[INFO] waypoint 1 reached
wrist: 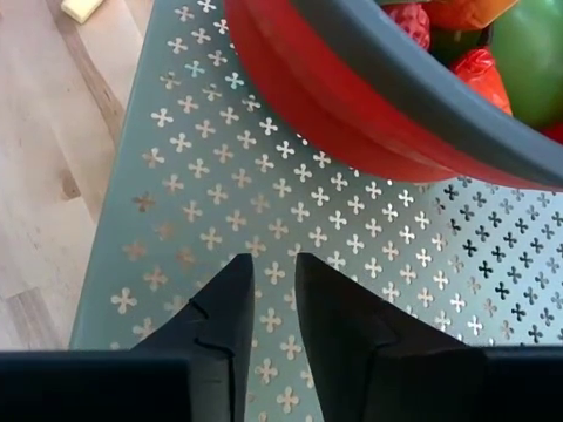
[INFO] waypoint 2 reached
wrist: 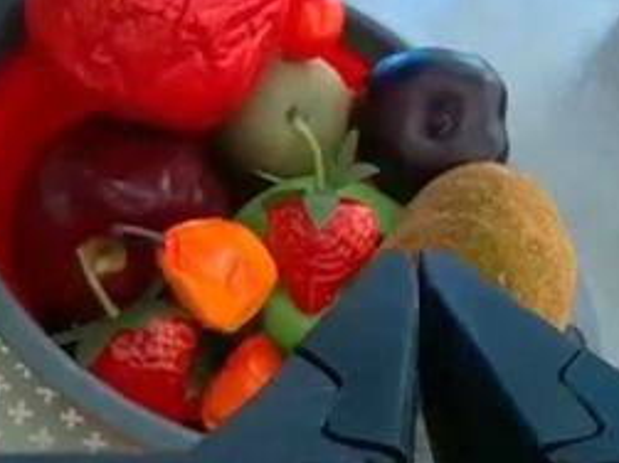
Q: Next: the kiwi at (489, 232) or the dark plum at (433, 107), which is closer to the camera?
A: The kiwi is nearer the lens.
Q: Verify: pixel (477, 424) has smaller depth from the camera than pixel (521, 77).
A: Yes.
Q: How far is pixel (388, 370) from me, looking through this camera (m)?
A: Close to 0.072 m.
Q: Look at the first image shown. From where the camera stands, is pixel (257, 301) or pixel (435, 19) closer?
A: That would be pixel (435, 19).
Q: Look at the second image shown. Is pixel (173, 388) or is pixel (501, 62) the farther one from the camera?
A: It would be pixel (501, 62).
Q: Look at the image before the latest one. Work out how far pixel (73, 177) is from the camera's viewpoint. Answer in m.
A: The camera is 0.240 m from pixel (73, 177).
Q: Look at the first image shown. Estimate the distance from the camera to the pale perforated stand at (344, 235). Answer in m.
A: Roughly 0.149 m.
